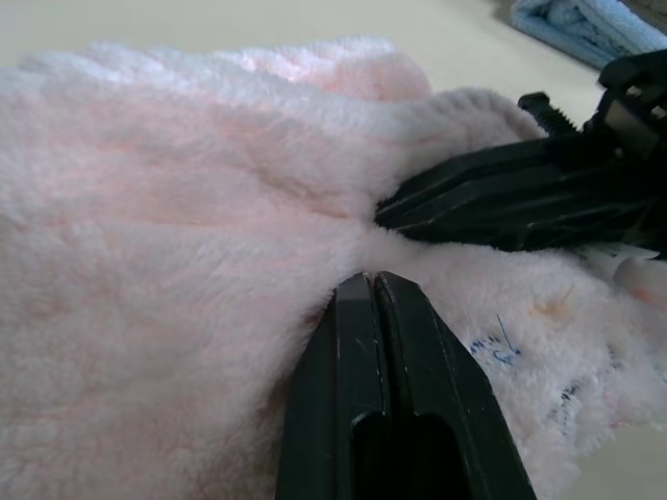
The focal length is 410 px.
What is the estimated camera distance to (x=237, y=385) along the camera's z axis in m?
0.075

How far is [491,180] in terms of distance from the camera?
0.124m

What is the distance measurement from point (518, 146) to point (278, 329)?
8.6 centimetres

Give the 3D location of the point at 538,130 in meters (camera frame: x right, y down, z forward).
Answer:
(0.067, -0.040, 0.135)

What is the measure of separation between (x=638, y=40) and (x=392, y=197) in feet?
1.045

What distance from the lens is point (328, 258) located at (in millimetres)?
100

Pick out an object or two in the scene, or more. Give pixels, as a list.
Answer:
- towel (178,240)

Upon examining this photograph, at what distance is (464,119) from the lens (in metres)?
0.127

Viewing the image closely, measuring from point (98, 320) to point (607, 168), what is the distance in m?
0.130

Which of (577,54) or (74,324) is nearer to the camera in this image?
(74,324)

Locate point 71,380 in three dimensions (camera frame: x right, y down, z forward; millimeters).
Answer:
(-45, 22, 69)

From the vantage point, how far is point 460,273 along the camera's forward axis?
0.109 metres

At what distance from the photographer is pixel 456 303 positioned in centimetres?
10.4

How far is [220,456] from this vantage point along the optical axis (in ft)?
0.227

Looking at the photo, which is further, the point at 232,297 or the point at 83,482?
the point at 232,297

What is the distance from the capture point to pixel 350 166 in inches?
4.22

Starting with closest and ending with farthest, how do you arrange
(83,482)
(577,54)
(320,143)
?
(83,482) → (320,143) → (577,54)

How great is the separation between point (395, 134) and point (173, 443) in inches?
3.68
